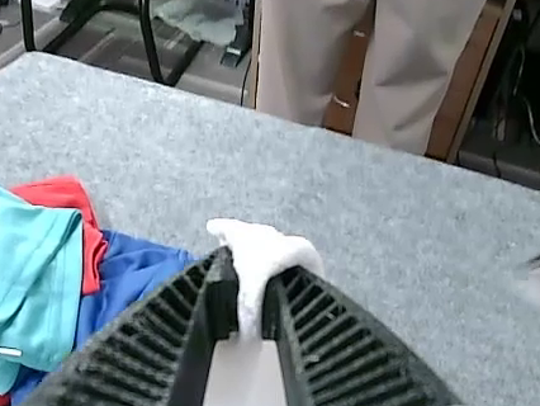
Operator: Checking: how far is the white shirt @ (259, 246) from my camera right now?
Robot: 13.1 centimeters
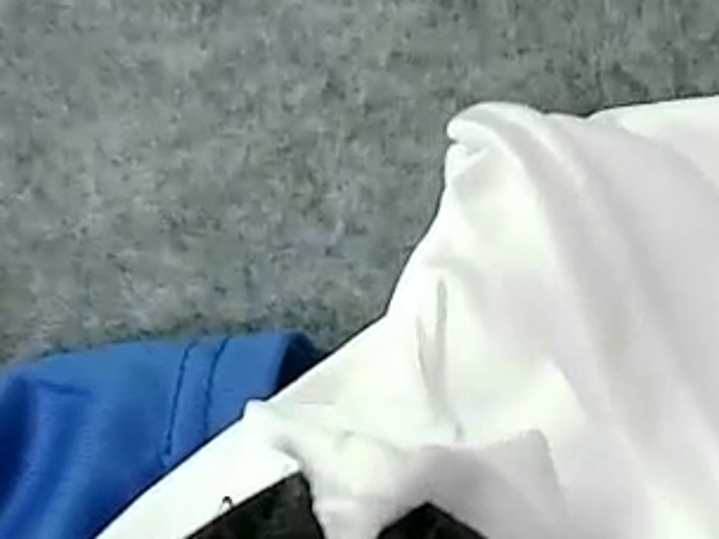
Operator: Checking: how far is point (1, 407) from my camera right now?
Robot: 19.3 centimeters
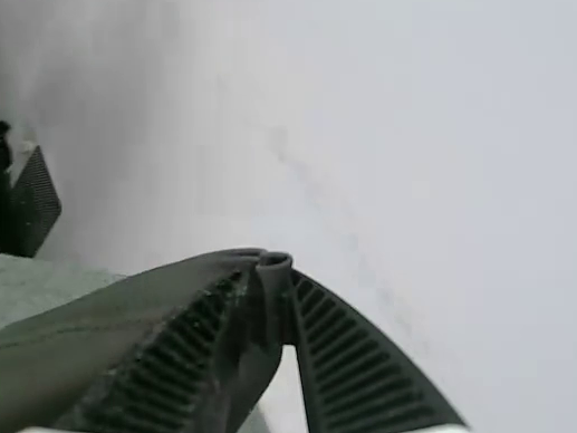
Operator: Checking: how far is point (173, 125) from my camera right now?
Robot: 78.7 centimeters
